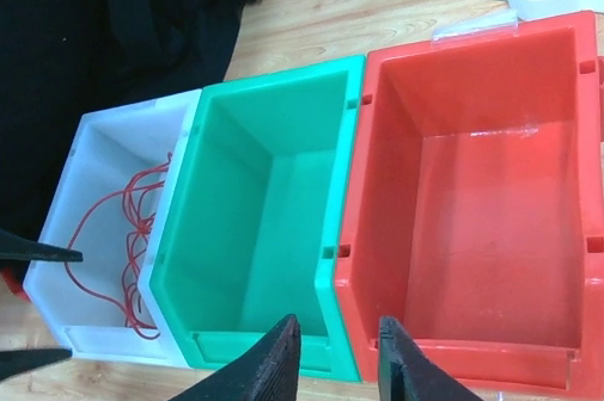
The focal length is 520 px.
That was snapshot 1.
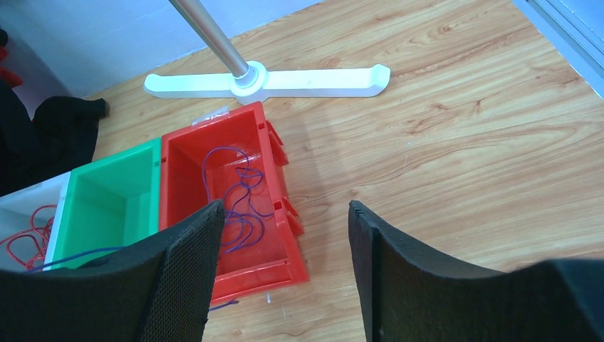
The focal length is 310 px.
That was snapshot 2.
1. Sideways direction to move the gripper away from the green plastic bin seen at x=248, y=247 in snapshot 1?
Right.
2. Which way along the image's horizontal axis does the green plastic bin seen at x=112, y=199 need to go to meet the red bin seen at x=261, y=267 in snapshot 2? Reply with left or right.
Right.
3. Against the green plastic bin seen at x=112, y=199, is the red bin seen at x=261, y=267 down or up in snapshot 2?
Down.
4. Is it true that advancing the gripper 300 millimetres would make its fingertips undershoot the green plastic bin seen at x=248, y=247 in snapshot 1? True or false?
False.
